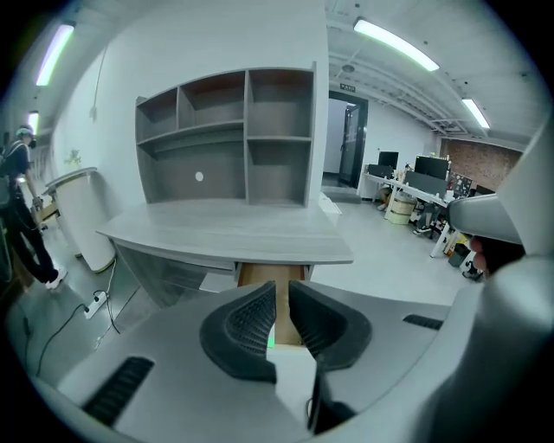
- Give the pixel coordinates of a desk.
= (224, 228)
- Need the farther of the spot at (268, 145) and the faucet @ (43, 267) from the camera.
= No faucet visible.
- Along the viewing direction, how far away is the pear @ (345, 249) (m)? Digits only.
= Can't see any pear.
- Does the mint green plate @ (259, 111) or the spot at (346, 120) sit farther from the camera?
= Not in this picture.
